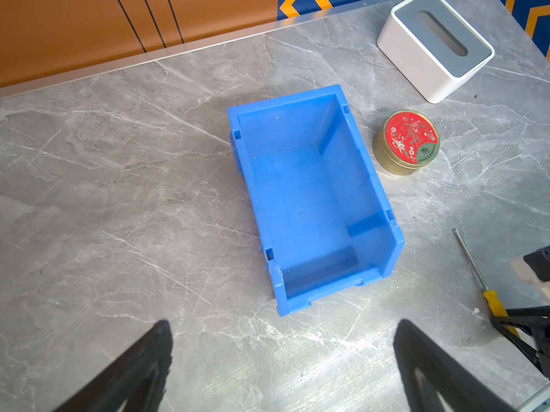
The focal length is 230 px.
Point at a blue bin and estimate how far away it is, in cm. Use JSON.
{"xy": [331, 233], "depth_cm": 36.3}
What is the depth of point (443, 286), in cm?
36.2
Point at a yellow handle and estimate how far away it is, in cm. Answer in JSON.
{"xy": [496, 305], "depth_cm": 34.8}
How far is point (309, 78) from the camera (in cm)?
44.2
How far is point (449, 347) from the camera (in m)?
0.339
